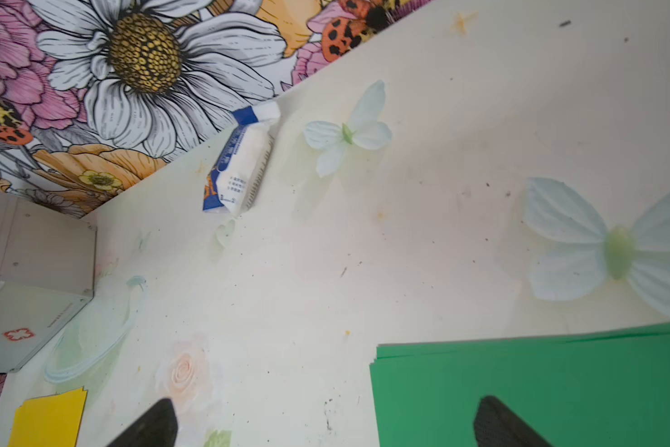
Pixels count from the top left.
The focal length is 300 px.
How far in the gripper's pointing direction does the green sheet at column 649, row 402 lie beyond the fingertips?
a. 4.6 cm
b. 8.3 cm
a

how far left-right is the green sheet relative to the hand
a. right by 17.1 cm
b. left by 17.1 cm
a

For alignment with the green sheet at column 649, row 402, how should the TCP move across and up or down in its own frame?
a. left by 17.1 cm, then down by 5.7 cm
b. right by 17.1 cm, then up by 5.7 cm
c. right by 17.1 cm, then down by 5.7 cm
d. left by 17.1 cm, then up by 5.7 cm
c

